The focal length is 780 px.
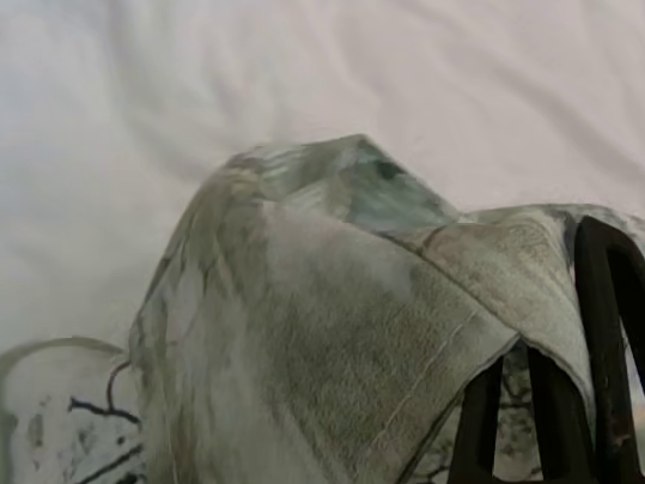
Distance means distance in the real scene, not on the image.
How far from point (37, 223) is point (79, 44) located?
0.098 m

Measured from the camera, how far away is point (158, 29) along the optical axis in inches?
16.82

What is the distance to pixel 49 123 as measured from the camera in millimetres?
391

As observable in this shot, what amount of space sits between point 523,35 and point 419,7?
0.071 metres

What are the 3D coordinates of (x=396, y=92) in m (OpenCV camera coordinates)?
(0.043, -0.085, 0.450)

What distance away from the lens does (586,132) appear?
0.470 metres

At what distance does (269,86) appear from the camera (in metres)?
0.431

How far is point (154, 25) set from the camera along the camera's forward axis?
0.428 m

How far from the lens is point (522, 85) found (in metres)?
0.475

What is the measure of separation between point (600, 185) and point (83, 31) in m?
0.289

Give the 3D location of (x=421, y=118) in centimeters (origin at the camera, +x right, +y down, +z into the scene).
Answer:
(5.7, -7.0, 44.7)

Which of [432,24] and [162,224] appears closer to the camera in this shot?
[162,224]

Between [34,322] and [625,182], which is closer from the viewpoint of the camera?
[34,322]

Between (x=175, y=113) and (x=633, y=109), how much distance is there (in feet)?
0.938

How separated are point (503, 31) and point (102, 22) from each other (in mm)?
231

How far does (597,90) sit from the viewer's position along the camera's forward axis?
1.608ft

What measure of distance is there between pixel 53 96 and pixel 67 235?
72 millimetres

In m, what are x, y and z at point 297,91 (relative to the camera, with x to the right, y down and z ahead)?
(-0.011, -0.080, 0.434)

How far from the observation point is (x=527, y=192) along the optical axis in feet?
1.453

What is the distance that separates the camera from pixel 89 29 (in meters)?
0.417
